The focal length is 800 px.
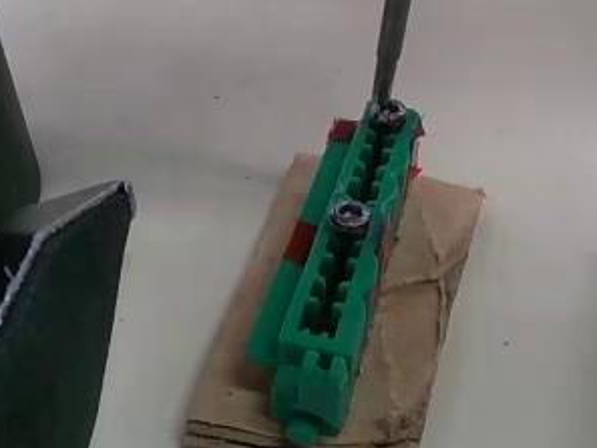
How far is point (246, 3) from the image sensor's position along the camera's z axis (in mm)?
165

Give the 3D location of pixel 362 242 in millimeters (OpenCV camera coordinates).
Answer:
(8, 2, 98)

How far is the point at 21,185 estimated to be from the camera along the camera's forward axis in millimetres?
120

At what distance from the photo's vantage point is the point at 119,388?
0.103 metres

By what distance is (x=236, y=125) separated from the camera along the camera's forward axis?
0.137 metres

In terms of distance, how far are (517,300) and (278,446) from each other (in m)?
0.039

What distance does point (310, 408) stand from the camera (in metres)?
0.090

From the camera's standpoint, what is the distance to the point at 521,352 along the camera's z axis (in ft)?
0.341

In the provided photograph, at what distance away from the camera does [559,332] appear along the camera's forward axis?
10.6cm

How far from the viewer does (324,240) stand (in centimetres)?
9.9

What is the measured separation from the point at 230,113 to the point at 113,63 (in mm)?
28

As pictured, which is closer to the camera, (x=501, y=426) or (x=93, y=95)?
(x=501, y=426)

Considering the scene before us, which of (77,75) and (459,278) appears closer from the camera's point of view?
(459,278)

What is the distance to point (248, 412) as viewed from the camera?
0.097 meters

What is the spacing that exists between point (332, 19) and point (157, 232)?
6.5cm

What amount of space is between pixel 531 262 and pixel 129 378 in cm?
5.8

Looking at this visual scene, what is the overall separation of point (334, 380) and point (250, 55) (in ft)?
0.269

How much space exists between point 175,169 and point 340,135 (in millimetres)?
29

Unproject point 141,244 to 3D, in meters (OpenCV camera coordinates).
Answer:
(-0.023, 0.003, 0.119)

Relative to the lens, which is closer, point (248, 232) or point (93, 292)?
point (93, 292)

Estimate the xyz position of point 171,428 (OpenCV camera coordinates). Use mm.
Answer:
(-15, 24, 99)
